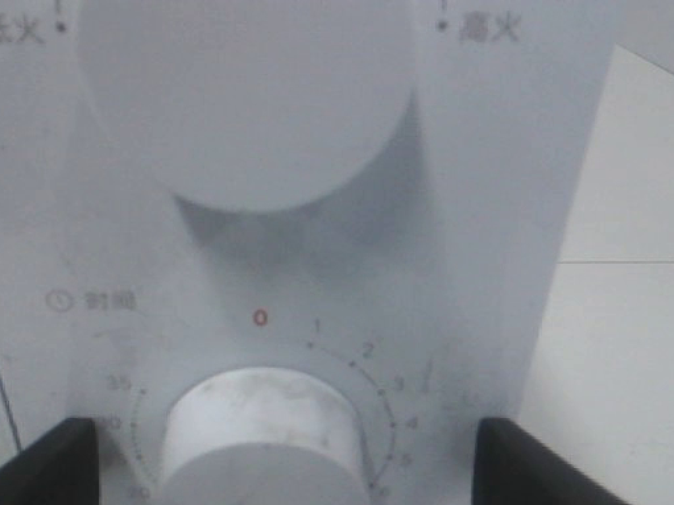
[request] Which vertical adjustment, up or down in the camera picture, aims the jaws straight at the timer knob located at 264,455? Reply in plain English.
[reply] Up in the wrist-cam view.
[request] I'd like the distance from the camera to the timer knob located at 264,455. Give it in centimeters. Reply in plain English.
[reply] About 10 centimeters from the camera.
